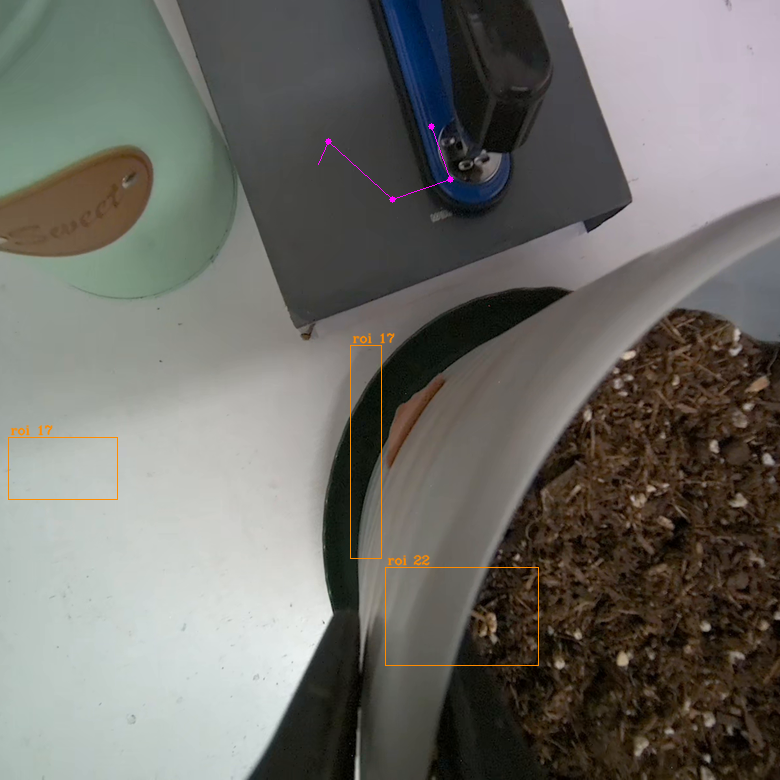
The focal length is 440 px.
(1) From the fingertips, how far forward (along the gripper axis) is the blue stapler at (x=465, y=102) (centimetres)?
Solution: About 11.9 centimetres
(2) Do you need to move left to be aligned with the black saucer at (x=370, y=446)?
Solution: Yes
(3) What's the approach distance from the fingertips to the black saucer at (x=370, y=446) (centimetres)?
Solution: About 12.1 centimetres
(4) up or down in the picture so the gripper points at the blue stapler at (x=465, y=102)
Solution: Up
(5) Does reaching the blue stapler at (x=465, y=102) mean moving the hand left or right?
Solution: Right
